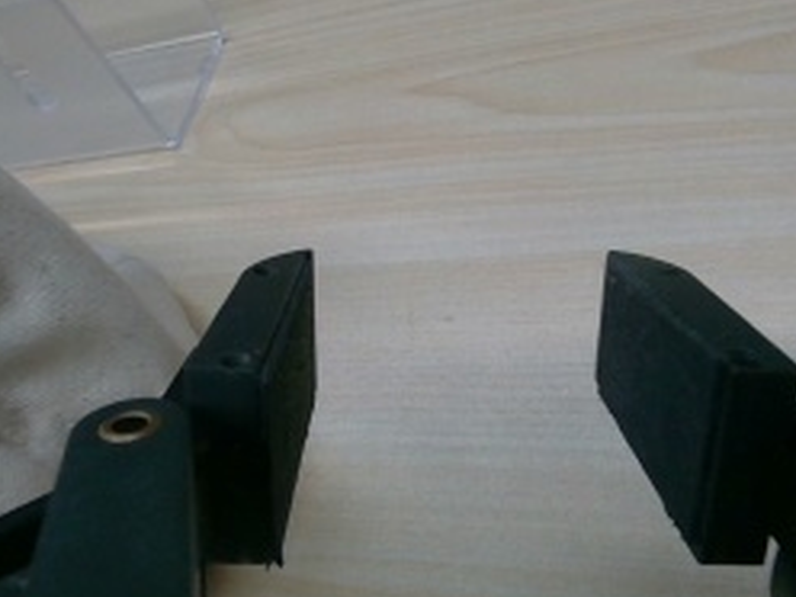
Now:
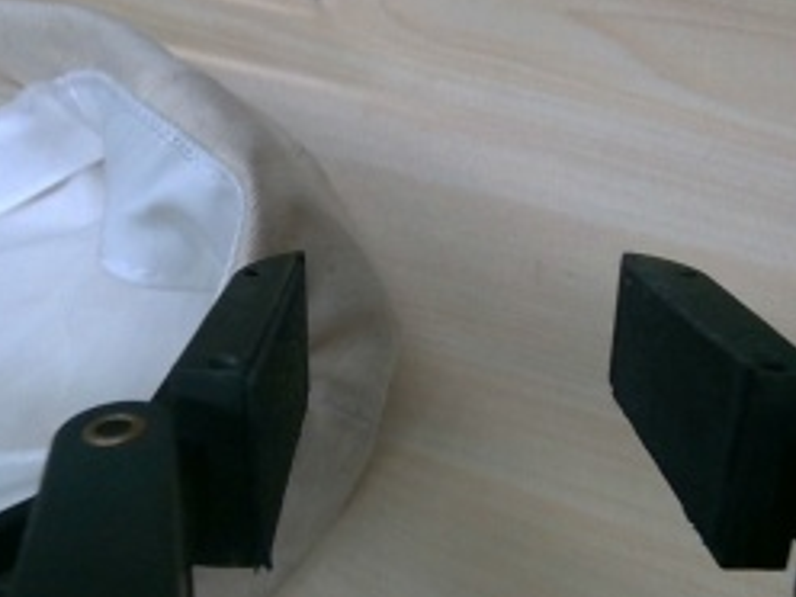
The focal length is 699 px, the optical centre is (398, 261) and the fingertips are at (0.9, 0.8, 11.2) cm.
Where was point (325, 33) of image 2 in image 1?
[187, 174]
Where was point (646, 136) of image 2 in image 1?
[505, 165]
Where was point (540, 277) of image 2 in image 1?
[413, 330]
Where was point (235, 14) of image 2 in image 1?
[103, 184]
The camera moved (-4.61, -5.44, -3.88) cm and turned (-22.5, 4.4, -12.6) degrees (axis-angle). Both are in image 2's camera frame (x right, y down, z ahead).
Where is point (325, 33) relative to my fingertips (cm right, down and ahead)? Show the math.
In image 1: (187, 174)
Lens distortion: small
Corrected for the turn = (187, 174) rotated by (22.5, -4.4, 12.6) degrees = (151, -204)
Parallax in y = -204 - 33 = -237 px
Pixels from centre = -204 - 261 = -465 px
Depth = (focal length × move down - pixels from centre × move ahead) / parallax = (699 × (-5.44) - (-465) × (-3.88)) / (-237) = (-3802.56 - 1804.2) / (-237) = -5606.76 / (-237) = 23.7 cm
Right of the camera = (x - centre x) × depth / focal length = (325 - 398) × 23.7 / 699 = -2.5 cm
Down from the camera = (y - centre y) × depth / focal length = (33 - 261) × 23.7 / 699 = -7.7 cm
Offset = (right, down, depth) - fingertips = (-2.5, -7.7, 23.7) - (0.9, 0.8, 11.2) = (-3.4, -8.5, 12.5) cm
Between the fingers? no
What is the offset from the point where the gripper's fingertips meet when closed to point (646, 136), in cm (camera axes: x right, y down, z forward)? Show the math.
In image 1: (505, 165)
Lens distortion: small
Corrected for the turn = (505, 165) rotated by (22.5, -4.4, 12.6) degrees = (515, -117)
Parallax in y = -117 - 136 = -253 px
Pixels from centre = -117 - 261 = -378 px
Depth = (focal length × move down - pixels from centre × move ahead) / parallax = (699 × (-5.44) - (-378) × (-3.88)) / (-253) = (-3802.56 - 1466.64) / (-253) = -5269.2 / (-253) = 20.8 cm
Right of the camera = (x - centre x) × depth / focal length = (646 - 398) × 20.8 / 699 = 7.4 cm
Down from the camera = (y - centre y) × depth / focal length = (136 - 261) × 20.8 / 699 = -3.7 cm
Offset = (right, down, depth) - fingertips = (7.4, -3.7, 20.8) - (0.9, 0.8, 11.2) = (6.5, -4.5, 9.6) cm
Between the fingers? no
